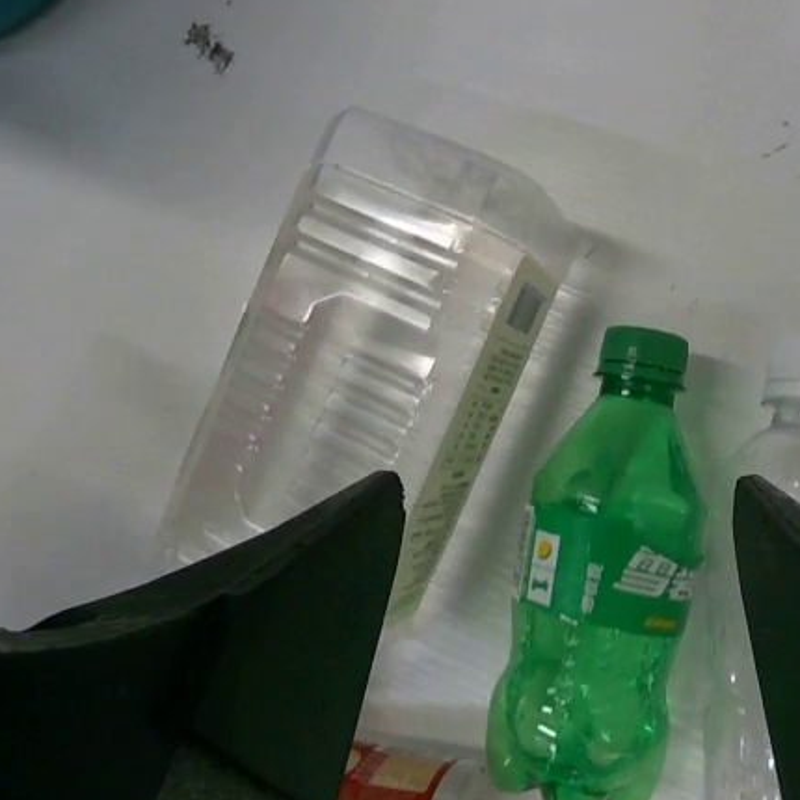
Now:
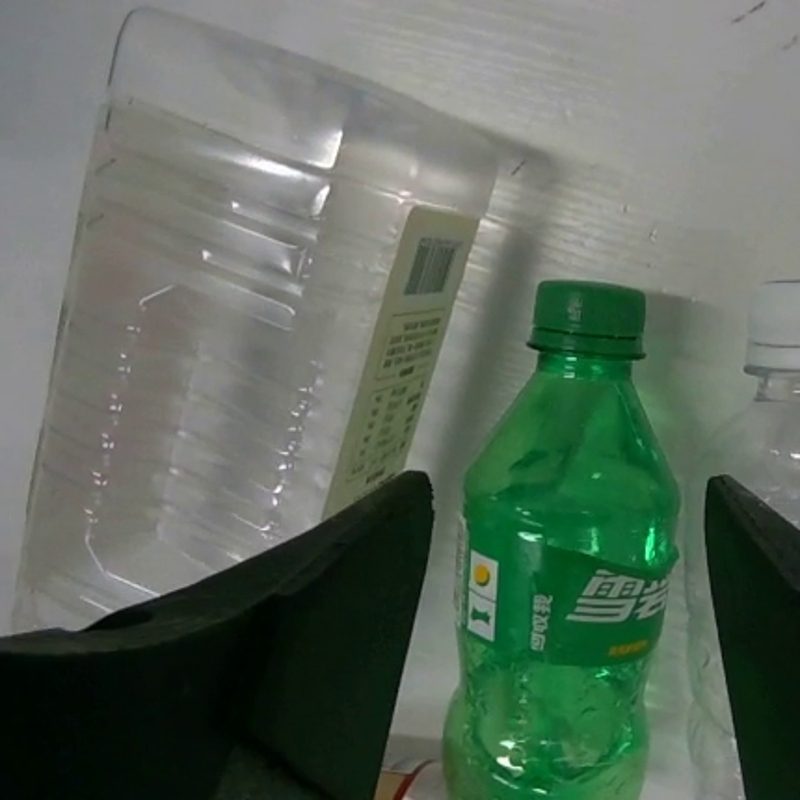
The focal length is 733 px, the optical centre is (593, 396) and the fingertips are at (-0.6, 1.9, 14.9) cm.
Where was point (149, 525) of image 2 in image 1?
[285, 484]
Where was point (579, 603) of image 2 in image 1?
[624, 574]
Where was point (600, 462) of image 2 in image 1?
[647, 464]
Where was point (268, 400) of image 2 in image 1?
[395, 392]
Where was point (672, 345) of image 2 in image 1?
[705, 394]
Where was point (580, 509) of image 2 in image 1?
[630, 498]
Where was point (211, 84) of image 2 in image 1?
[394, 159]
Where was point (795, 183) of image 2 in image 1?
out of view
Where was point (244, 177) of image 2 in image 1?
[407, 221]
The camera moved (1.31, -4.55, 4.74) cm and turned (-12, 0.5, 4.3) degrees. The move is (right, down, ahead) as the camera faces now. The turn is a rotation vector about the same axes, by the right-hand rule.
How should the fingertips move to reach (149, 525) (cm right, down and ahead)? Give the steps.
Same point in image 1: (285, 484)
Lens distortion: small
With the camera's turn undone = (285, 484) rotated by (12, -0.5, -4.3) degrees = (281, 353)
Parallax in y = 353 - 525 = -172 px
Pixels from centre = 353 - 396 = -43 px
Depth = (focal length * move down - pixels from centre * move ahead) / parallax = (733 * (-4.55) - (-43) * 4.74) / (-172) = (-3335.15 - (-203.82)) / (-172) = -3131.33 / (-172) = 18.2 cm
Right of the camera = (x - centre x) * depth / focal length = (149 - 593) * 18.2 / 733 = -11.0 cm
Down from the camera = (y - centre y) * depth / focal length = (525 - 396) * 18.2 / 733 = 3.2 cm
From the fingertips = (right, down, depth) - fingertips = (-11.0, 3.2, 18.2) - (-0.6, 1.9, 14.9) = (-10.4, 1.3, 3.3) cm
If I closed now, would that point be between the fingertips? no
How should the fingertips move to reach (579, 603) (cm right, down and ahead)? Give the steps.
Same point in image 1: (624, 574)
Lens distortion: small
With the camera's turn undone = (624, 574) rotated by (12, -0.5, -4.3) degrees = (624, 415)
Parallax in y = 415 - 603 = -188 px
Pixels from centre = 415 - 396 = 19 px
Depth = (focal length * move down - pixels from centre * move ahead) / parallax = (733 * (-4.55) - 19 * 4.74) / (-188) = (-3335.15 - 90.06) / (-188) = -3425.21 / (-188) = 18.2 cm
Right of the camera = (x - centre x) * depth / focal length = (579 - 593) * 18.2 / 733 = -0.3 cm
Down from the camera = (y - centre y) * depth / focal length = (603 - 396) * 18.2 / 733 = 5.1 cm
From the fingertips = (right, down, depth) - fingertips = (-0.3, 5.1, 18.2) - (-0.6, 1.9, 14.9) = (0.3, 3.2, 3.3) cm
If I closed now, would that point be between the fingertips? no
